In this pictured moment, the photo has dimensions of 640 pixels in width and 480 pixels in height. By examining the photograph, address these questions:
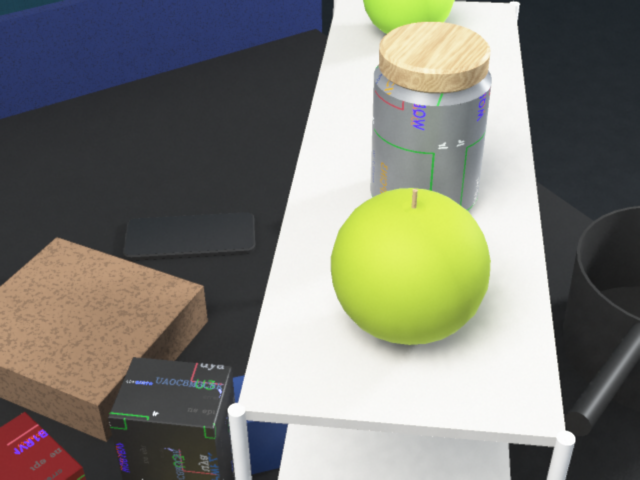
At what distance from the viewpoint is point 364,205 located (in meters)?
0.458

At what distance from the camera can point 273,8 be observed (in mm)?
1510

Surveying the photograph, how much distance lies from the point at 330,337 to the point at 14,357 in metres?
0.515

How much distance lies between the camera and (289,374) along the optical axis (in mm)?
461

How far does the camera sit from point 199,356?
0.964m

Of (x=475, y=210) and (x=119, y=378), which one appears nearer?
(x=475, y=210)

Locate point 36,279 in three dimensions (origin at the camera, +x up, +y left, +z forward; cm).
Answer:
(-4.3, 30.7, 98.2)

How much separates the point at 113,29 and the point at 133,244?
0.432 meters

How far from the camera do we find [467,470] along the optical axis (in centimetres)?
62.6

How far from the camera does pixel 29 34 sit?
1.306 m

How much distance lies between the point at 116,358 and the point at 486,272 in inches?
20.91

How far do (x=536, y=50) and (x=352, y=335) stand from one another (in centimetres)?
276.9

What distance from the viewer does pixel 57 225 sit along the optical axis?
3.758ft

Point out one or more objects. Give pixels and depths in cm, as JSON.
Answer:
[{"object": "box", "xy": [88, 330], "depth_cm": 92.0}]

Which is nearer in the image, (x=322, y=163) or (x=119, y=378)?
(x=322, y=163)

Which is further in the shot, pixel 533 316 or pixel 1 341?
pixel 1 341

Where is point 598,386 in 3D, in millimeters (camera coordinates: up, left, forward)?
(-120, -228, 743)

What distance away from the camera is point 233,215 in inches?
45.08
